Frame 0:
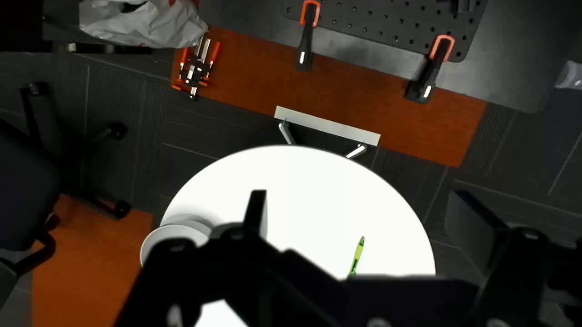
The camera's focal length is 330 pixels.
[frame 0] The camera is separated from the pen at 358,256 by 68 centimeters.
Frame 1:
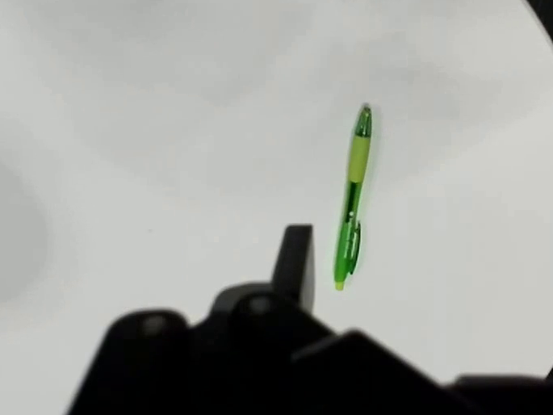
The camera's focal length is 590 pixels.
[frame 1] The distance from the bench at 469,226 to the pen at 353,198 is 8 centimeters.
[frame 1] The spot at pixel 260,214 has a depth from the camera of 40 centimeters.
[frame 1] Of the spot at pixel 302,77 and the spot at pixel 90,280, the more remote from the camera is the spot at pixel 90,280.
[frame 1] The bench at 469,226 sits 39 centimeters from the camera.
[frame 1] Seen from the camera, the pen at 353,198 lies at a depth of 38 centimeters.
